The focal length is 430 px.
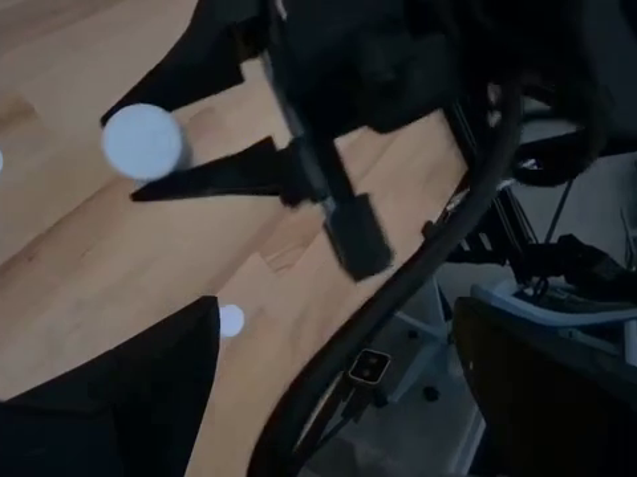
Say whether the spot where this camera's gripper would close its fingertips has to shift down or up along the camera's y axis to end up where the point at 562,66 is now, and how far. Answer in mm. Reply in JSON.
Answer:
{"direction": "up", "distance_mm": 74}

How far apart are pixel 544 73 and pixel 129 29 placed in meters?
0.348

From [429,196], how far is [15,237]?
21.58 inches

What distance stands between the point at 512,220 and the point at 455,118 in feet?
0.807

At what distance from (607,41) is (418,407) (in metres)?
2.149

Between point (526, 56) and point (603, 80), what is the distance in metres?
0.032

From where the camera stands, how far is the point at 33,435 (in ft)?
0.136

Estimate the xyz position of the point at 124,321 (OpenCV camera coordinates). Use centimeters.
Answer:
(-16.2, 6.9, 35.0)

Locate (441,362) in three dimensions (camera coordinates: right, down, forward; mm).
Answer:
(573, 581, 2024)

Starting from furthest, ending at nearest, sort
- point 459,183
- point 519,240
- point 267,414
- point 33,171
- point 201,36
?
point 519,240 → point 459,183 → point 267,414 → point 33,171 → point 201,36

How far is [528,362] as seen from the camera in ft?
0.255

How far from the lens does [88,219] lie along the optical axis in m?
0.335

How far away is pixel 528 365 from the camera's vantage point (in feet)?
0.255

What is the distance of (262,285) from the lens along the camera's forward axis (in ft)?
1.472

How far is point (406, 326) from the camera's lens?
77.38 inches

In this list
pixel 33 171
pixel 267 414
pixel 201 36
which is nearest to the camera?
pixel 201 36

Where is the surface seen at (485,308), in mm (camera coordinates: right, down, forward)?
(37, 15, 96)

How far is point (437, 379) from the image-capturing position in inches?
84.68

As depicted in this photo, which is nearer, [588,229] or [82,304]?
[82,304]

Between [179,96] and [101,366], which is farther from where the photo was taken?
[179,96]

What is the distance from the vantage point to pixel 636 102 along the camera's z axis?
0.421 feet

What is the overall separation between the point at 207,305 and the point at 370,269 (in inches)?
3.72

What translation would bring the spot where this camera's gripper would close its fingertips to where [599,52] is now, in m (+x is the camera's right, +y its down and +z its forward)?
(0.073, -0.073, 0.014)

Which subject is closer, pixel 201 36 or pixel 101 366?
pixel 101 366

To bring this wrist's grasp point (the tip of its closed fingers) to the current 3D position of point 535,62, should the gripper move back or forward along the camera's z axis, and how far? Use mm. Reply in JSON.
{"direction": "forward", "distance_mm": 38}

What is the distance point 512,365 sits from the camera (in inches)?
3.23

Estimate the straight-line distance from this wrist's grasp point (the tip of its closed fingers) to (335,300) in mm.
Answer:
416
